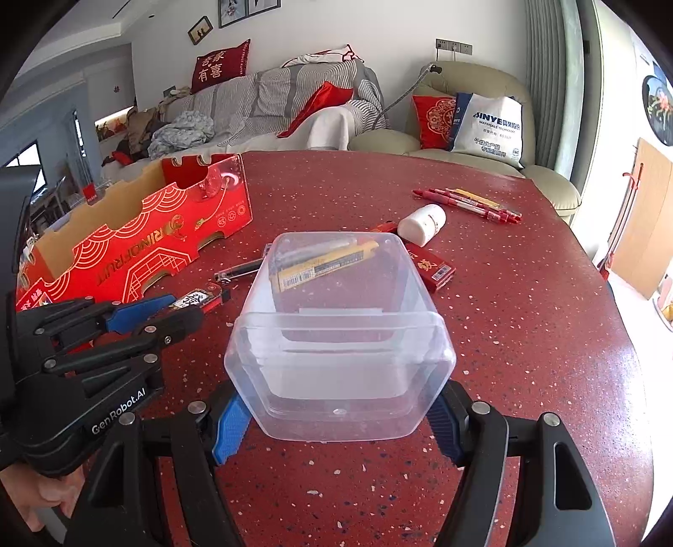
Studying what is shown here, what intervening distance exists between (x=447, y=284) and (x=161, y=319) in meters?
0.216

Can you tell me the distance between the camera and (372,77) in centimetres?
133.9

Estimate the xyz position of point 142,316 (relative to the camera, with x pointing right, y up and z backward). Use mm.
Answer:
(-130, -19, -136)

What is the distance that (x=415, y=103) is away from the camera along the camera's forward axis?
1107 millimetres

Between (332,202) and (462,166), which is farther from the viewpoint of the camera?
(462,166)

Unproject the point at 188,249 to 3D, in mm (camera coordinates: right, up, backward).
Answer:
(-159, 41, -240)

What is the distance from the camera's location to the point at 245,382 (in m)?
0.074

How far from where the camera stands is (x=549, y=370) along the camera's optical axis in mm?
139

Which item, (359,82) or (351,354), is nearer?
(351,354)

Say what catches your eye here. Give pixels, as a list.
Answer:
- clear plastic box (337,337)

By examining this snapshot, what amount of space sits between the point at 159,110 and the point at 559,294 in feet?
10.453

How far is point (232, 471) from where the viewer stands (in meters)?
0.108

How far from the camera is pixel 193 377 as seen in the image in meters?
0.152

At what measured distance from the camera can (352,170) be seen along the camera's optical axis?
0.446m

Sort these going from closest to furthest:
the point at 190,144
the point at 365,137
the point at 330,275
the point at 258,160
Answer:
the point at 330,275, the point at 258,160, the point at 365,137, the point at 190,144

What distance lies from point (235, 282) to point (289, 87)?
5.933 ft

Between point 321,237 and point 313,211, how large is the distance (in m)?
0.215

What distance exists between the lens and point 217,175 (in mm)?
235
